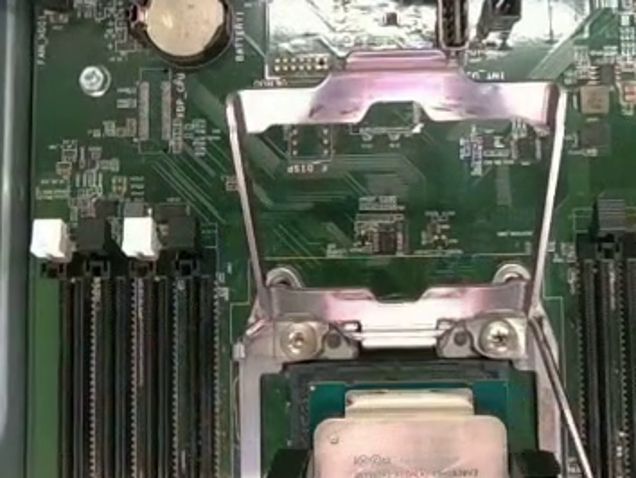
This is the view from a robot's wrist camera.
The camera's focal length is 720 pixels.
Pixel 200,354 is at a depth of 0.17 m.
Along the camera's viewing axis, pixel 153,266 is 0.17 m out.
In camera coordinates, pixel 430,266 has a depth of 0.17 m.
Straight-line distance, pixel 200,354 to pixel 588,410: 0.09 m.
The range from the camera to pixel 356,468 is 0.16 m.
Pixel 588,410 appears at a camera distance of 0.17 m.
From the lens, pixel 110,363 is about 0.18 m away.
